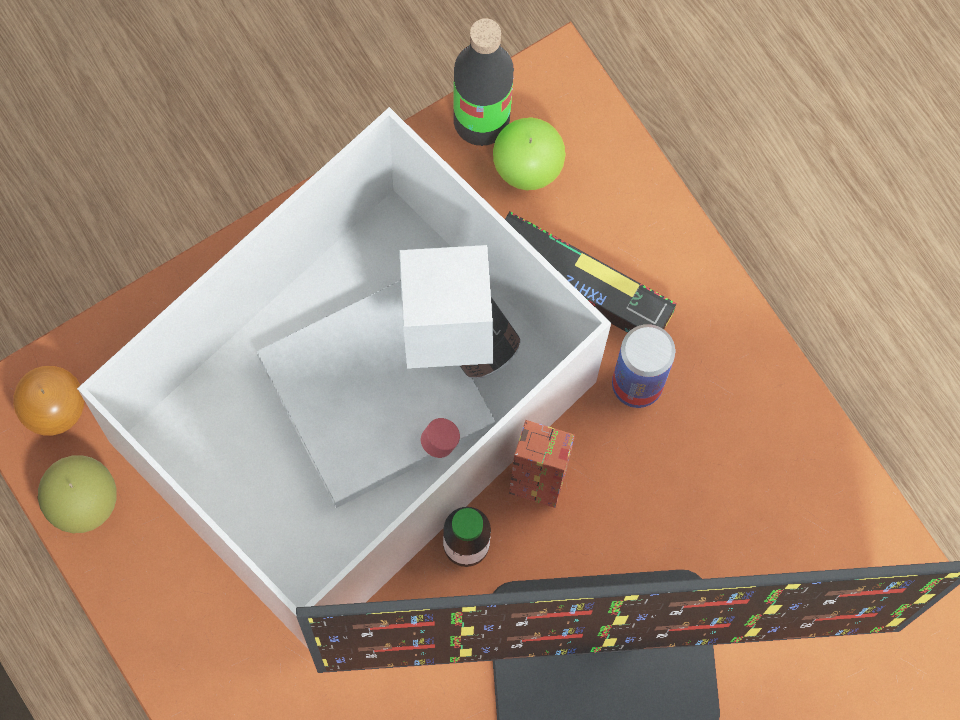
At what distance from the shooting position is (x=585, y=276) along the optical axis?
7.874 ft

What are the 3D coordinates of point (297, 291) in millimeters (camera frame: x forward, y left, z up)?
(2428, 189, 71)

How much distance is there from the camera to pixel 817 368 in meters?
3.078

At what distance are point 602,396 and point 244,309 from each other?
1.233 ft

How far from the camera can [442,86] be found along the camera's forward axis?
317.3cm

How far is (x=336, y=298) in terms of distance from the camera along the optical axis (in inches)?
95.52

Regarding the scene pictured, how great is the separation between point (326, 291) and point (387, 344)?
0.095 m

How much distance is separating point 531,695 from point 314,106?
1.115m

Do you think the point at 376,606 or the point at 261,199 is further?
the point at 261,199

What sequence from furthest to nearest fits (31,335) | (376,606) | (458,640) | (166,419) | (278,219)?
(31,335) → (166,419) → (278,219) → (458,640) → (376,606)

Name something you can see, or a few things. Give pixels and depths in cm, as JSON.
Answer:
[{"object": "cylinder", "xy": [440, 437], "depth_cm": 233.4}]

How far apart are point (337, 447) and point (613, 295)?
32.1 cm

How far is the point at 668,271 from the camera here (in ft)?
8.015

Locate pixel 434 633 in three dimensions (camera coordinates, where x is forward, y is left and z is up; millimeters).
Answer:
(2044, 40, -238)

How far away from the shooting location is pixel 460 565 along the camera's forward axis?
235.5 cm

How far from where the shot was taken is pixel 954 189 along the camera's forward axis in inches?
123.87

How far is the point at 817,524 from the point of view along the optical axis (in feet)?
7.794

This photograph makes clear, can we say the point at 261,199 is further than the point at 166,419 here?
Yes
